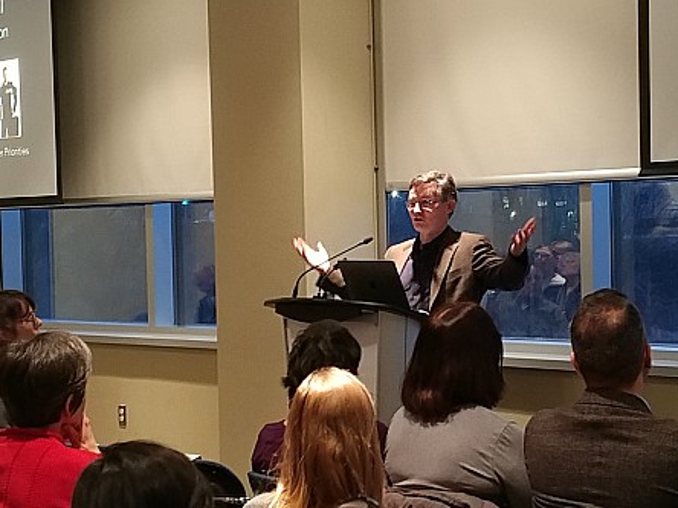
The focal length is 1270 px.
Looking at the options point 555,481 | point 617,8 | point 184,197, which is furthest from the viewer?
point 184,197

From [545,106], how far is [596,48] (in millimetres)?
348

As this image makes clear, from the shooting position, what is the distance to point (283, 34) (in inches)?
229

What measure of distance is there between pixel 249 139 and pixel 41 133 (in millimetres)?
2024

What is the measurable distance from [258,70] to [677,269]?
7.04 feet

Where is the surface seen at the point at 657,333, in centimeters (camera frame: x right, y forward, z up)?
(133, 524, -33)

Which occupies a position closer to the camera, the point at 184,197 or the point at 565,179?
the point at 565,179

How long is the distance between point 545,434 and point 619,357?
27cm

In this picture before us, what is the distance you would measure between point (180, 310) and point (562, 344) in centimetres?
267

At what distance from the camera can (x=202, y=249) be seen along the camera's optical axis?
7281mm

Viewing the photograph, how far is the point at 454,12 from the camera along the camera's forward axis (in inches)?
224

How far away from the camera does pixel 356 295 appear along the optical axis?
5.10m

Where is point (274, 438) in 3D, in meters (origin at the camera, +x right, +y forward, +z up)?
(-0.19, 3.80, -0.55)

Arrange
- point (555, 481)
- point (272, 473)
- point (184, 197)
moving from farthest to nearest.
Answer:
point (184, 197)
point (272, 473)
point (555, 481)

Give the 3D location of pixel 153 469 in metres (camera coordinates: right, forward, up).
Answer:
(-0.27, 1.87, -0.31)

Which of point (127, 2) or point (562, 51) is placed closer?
point (562, 51)

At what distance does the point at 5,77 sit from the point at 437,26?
3.16 metres

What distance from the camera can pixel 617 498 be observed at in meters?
2.93

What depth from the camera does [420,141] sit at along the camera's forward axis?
5.88m

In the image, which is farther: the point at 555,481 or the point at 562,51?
the point at 562,51

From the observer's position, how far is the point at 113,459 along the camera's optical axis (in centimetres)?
190

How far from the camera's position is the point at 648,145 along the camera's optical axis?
4.93 m

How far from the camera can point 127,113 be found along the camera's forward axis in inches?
289
